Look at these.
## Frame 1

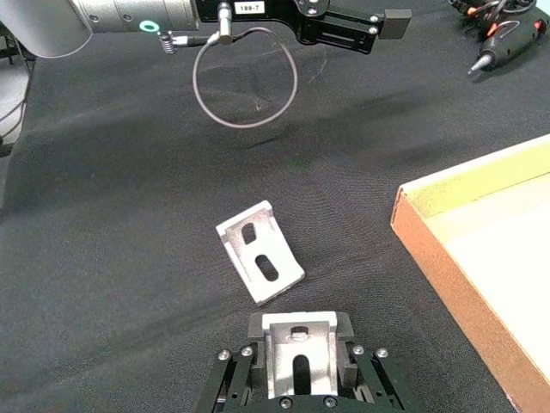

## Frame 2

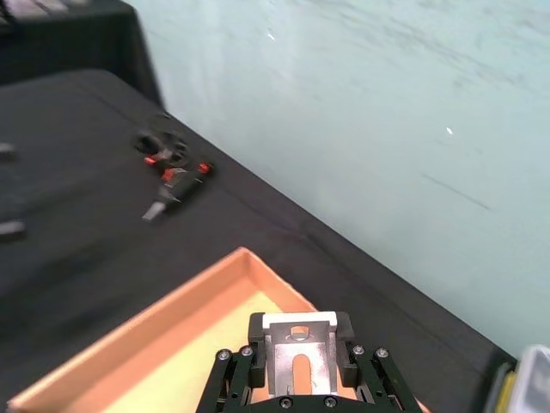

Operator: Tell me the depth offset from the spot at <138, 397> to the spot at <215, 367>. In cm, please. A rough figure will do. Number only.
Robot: -13
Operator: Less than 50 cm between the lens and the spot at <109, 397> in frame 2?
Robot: yes
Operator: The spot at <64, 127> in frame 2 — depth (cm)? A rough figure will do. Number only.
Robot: 51
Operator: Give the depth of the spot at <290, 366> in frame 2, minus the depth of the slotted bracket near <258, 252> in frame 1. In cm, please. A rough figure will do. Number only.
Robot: -7
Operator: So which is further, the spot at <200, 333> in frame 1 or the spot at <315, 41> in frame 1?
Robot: spot at <315, 41> in frame 1
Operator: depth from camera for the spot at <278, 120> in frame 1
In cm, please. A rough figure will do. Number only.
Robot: 32
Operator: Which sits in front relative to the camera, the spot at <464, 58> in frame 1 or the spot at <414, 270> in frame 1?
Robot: spot at <414, 270> in frame 1
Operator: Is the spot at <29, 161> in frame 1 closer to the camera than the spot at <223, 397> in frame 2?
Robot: no
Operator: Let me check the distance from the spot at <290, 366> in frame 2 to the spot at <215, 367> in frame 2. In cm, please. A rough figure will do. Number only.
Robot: 4
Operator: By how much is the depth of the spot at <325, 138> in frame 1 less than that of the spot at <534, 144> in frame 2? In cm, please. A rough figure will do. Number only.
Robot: 15
